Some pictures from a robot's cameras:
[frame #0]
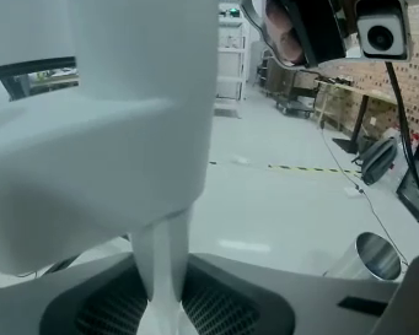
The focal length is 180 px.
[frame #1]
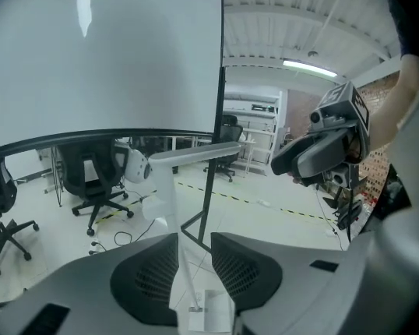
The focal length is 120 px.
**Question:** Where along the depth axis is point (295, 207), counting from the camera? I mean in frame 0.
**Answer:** approximately 1.27 metres

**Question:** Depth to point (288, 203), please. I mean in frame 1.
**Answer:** approximately 1.65 metres

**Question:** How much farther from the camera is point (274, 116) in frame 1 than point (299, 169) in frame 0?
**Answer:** 0.79 metres

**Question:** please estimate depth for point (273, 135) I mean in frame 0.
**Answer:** approximately 2.39 metres

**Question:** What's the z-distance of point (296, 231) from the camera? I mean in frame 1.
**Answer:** approximately 1.09 metres

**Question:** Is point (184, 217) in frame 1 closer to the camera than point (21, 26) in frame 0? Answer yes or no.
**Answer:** no

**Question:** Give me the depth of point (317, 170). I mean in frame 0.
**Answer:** approximately 1.75 metres

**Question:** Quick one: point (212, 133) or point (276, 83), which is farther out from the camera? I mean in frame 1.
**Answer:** point (276, 83)

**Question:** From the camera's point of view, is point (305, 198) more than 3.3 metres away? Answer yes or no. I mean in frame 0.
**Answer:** no

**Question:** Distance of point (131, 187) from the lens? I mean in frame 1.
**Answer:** approximately 1.47 metres

